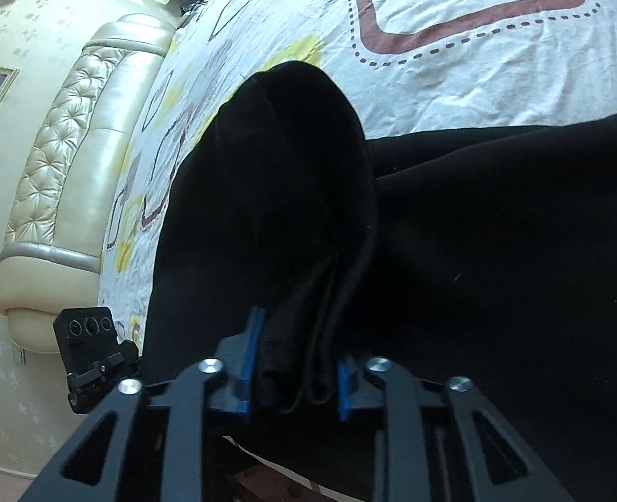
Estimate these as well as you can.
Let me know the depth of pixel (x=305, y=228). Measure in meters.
0.123 m
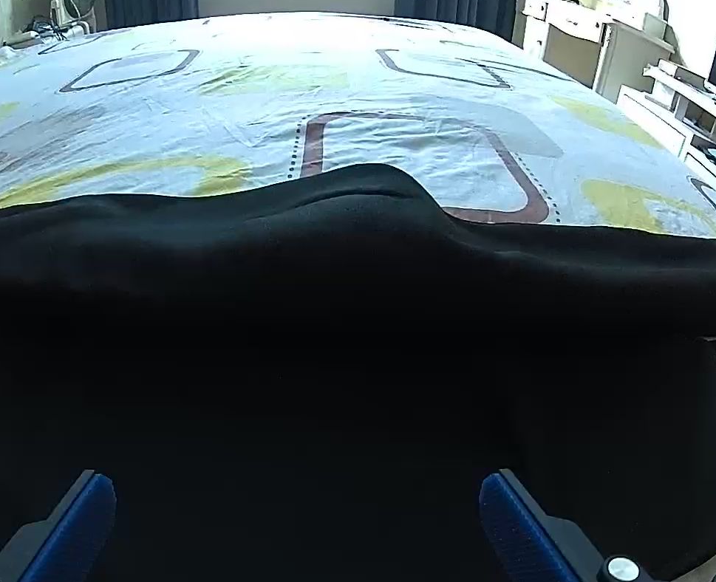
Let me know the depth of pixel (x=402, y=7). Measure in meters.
2.577 m
